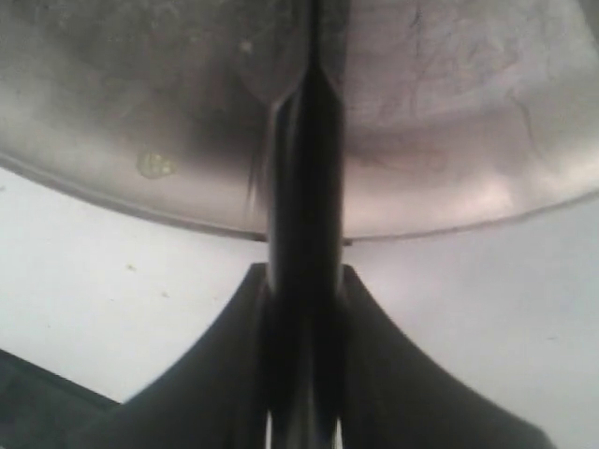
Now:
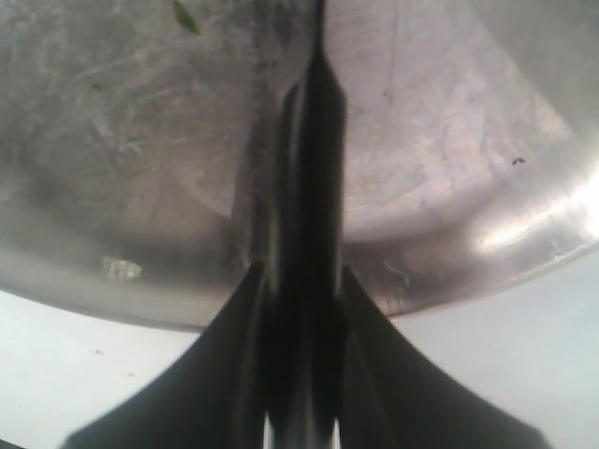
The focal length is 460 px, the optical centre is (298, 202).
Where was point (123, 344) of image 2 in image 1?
[156, 254]
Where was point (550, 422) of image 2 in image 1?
out of view
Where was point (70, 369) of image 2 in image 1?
[101, 280]
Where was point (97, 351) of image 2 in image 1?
[130, 261]
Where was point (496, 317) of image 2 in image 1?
[574, 237]
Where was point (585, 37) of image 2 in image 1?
out of view
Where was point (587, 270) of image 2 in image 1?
out of view
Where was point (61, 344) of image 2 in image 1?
[91, 252]
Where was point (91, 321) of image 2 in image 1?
[123, 225]
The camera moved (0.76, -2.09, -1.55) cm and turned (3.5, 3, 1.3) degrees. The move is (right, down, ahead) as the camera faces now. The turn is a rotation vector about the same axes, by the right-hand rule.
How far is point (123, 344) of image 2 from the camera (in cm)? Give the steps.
Match in image 1: (156, 254)
Lens distortion: small
With the camera's turn undone = (156, 254) rotated by (-3.5, -3, -1.3) degrees = (129, 287)
Parallax in y = 287 − 344 = -57 px
Pixels from centre = 287 − 202 = 85 px
Depth = (focal length × move down − pixels from centre × move ahead) / parallax = (460 × (-2.09) − 85 × (-1.55)) / (-57) = (-961.4 − (-131.75)) / (-57) = -829.65 / (-57) = 14.6 cm
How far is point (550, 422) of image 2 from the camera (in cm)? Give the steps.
Match in image 1: out of view, so can't triangulate
Estimated depth ≈ 18.7 cm
